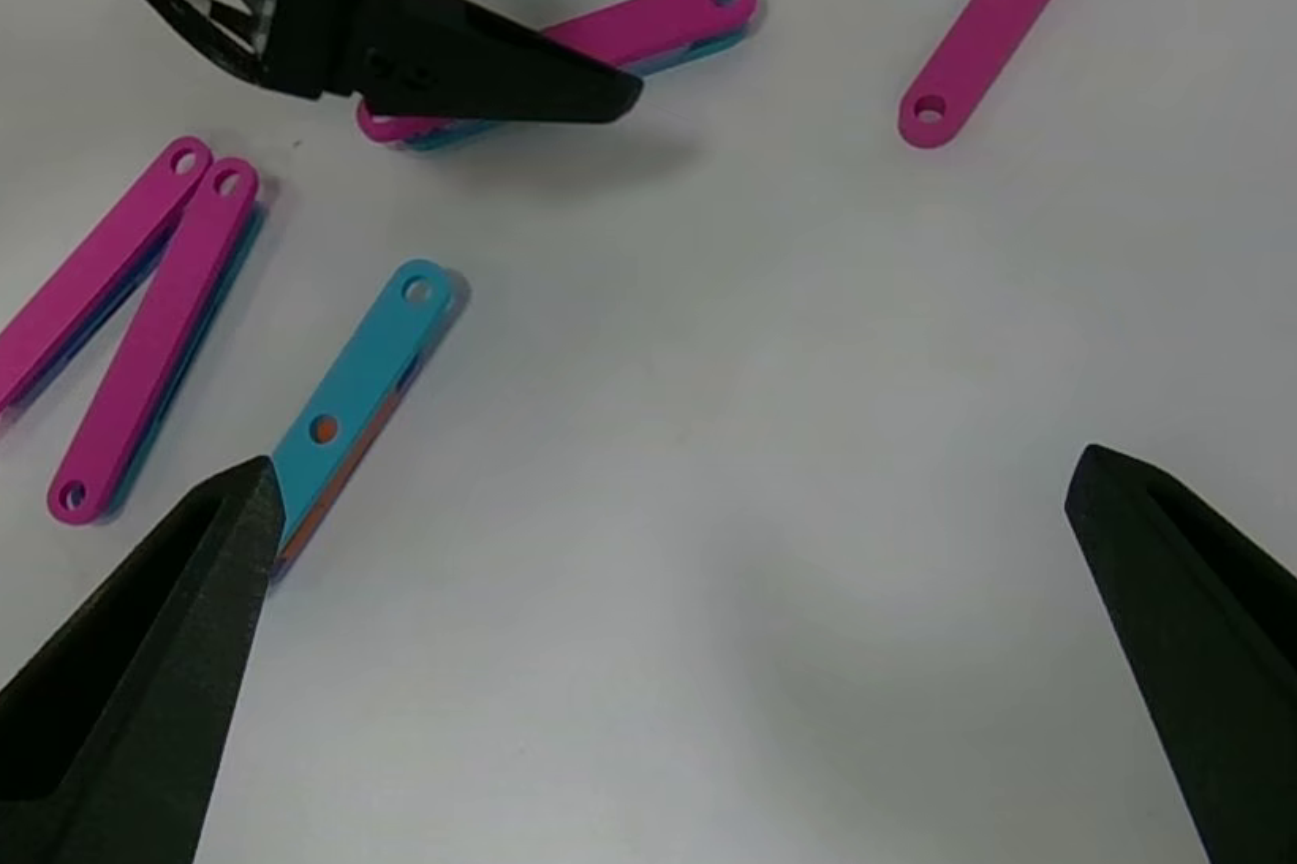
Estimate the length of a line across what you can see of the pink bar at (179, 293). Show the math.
Physical span ≈ 13.0 cm
Opposite edges: (67, 522), (244, 161)
Span in pixels = √((244 - 67)² + (522 - 161)²) = 402 px
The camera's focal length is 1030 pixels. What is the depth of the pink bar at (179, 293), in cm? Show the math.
Depth = focal length × physical span / span in pixels = 1030 × 13.0 / 402 = 33.3 cm
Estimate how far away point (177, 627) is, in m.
0.10
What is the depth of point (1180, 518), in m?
0.11
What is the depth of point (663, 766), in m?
0.27
